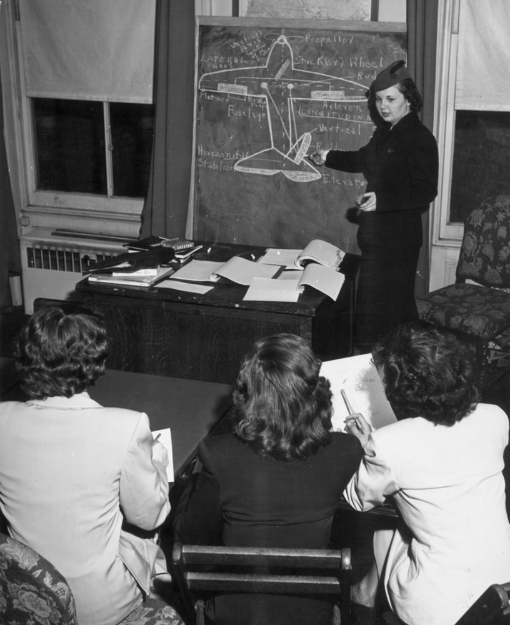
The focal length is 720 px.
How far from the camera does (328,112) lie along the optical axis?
3857mm

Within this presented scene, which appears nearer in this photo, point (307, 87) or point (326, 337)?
point (326, 337)

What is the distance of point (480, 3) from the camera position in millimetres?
3604

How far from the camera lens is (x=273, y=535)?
155 centimetres

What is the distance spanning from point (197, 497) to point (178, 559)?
0.89ft

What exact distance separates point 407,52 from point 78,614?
3062 millimetres

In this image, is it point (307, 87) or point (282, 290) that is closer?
point (282, 290)

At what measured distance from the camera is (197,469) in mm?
2055

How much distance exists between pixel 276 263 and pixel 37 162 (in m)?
2.29

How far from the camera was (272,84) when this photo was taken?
390 centimetres

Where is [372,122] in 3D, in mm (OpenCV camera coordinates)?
(627, -1013, 3809)

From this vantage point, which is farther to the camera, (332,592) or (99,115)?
(99,115)

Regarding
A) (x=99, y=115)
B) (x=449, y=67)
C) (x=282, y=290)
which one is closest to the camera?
(x=282, y=290)

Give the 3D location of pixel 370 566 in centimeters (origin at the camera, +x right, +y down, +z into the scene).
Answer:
(35, 76, 215)

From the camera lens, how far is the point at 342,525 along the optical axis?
8.66ft

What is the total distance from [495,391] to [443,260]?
97cm

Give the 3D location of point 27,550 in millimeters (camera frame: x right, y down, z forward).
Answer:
(-402, 420, 1262)

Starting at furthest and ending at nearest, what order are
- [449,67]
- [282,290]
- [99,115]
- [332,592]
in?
[99,115]
[449,67]
[282,290]
[332,592]

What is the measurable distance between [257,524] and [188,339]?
1501mm

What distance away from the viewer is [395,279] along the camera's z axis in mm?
3699

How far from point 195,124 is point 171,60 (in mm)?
370

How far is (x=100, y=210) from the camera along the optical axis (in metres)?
4.57

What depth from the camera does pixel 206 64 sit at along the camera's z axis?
3.99 metres
